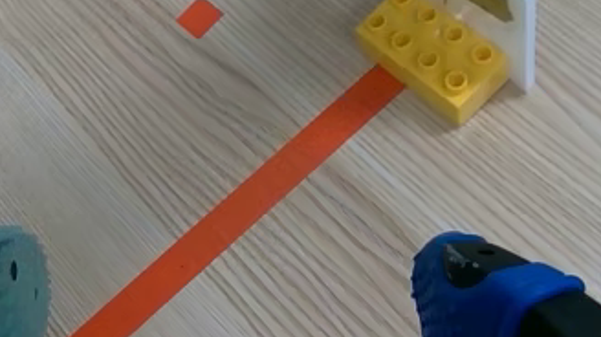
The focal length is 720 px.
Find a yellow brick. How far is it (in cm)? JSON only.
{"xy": [455, 68], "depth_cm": 30.8}
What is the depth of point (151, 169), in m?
0.35
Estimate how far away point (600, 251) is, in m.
0.29
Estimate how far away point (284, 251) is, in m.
0.32
